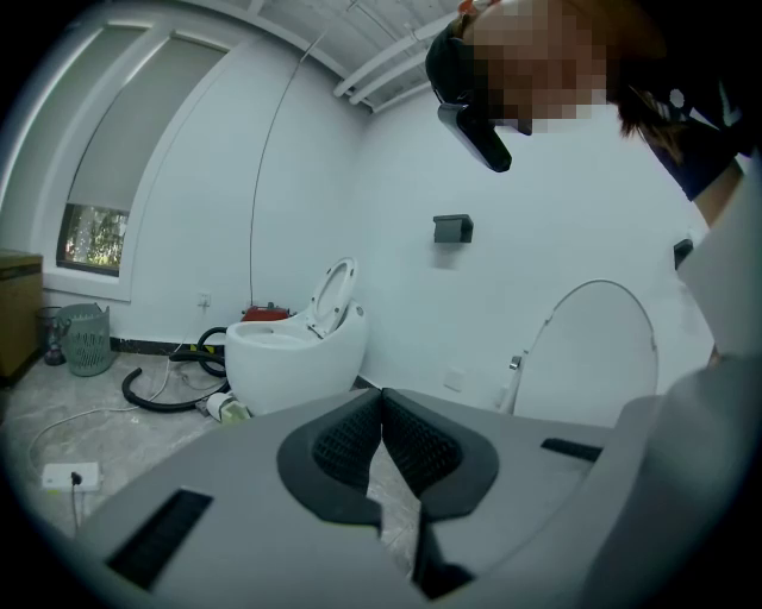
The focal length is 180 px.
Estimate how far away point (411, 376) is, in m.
0.991
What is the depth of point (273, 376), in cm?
63.2
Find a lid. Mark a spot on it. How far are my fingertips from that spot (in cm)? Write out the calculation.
Where the fingertips would meet: pixel (393, 384), depth ≈ 11.0 cm
Lid: pixel (331, 288), depth ≈ 102.1 cm
Ahead = object depth - fingertip depth = 102.1 - 11.0 = 91.1 cm
Right of the fingertips ≈ -29.4 cm
Down from the fingertips ≈ -12.9 cm
Distance = √(ahead² + right² + down²) = √(91.1² + (-29.4)² + (-12.9)²) = 96.6 cm
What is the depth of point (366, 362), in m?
1.229
